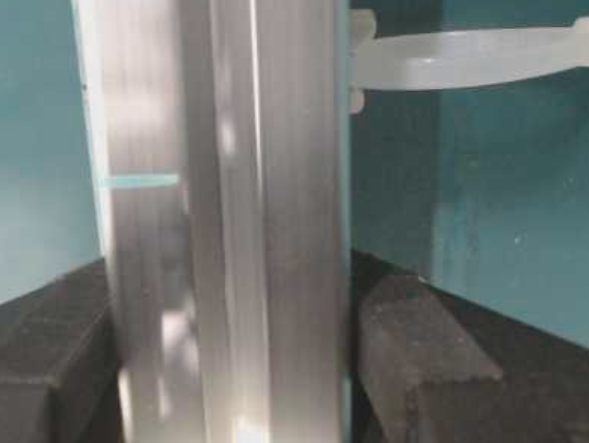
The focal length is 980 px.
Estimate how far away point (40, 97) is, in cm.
17.6
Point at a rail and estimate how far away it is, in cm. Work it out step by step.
Pixel: (222, 23)
Endpoints: (96, 194), (345, 190)
Apparent size = sqrt((345 - 96)^2 + (194 - 190)^2) = 249 px
Physical size ≈ 3.0 cm
Distance from the camera = focal length * physical size / apparent size = 980 * 3.0 / 249 = 11.8 cm
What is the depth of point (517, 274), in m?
0.188
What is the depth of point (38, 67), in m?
0.174
